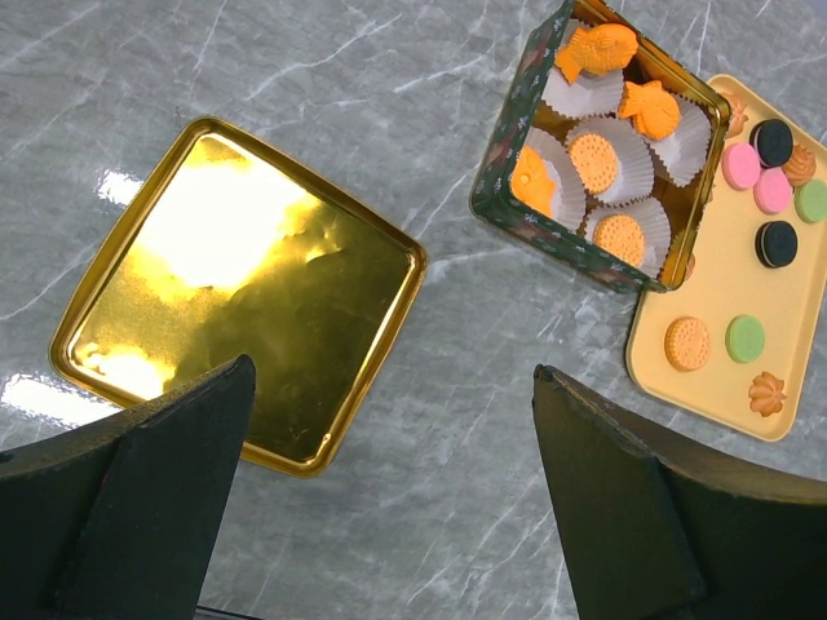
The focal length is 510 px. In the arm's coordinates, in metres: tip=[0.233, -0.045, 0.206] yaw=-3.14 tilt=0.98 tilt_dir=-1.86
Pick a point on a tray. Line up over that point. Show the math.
Tray: at (237, 252)
Going straight down, the gripper lands at: (286, 351)
Error right in the picture ≈ -0.032 m
Error up in the picture ≈ 0.062 m
Picture right, in the arm's axes = (cos(yaw), sin(yaw)) = (cos(-3.14), sin(-3.14)) = (-1.000, -0.002)
Picture up, in the arm's axes = (-sin(yaw), cos(yaw)) = (0.002, -1.000)
Move = error right × picture right + error up × picture up = -0.032 × (-1.000, -0.002) + 0.062 × (0.002, -1.000) = (0.032, -0.062) m
Target = tip + move = (0.233, -0.045) + (0.032, -0.062) = (0.265, -0.107) m
Length of the move = √(0.032² + (-0.062)²) = 0.070 m
Lined up already (within 0.02 m)? 0.070 ≥ 0.02, so no
